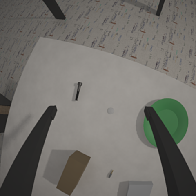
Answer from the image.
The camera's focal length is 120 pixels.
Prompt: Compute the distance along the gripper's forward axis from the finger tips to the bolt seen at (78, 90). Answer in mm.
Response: Approximately 225 millimetres.

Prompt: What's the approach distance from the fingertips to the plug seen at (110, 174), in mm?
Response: That'd be 29 millimetres.

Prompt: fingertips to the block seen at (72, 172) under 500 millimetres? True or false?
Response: true

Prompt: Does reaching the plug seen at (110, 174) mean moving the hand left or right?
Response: From what I can see, right.

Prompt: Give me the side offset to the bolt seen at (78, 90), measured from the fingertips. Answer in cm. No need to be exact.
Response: Close to 7 centimetres left.

